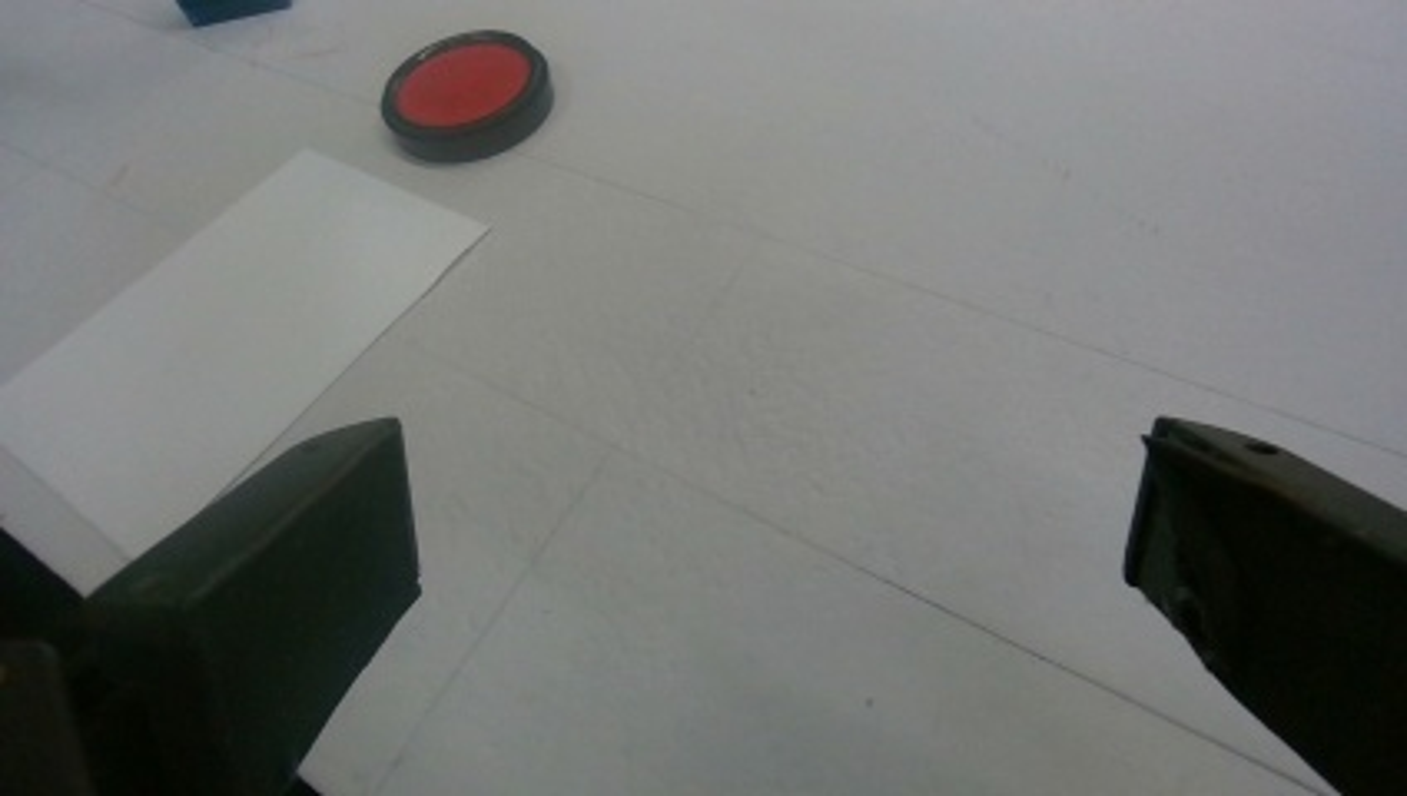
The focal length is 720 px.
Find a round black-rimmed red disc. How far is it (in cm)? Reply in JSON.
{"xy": [466, 101], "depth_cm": 28.4}
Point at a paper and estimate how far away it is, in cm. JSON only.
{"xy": [157, 399], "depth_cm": 23.3}
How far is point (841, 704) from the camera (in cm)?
16.6
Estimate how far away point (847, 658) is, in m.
0.171
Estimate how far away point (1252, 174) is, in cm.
24.1
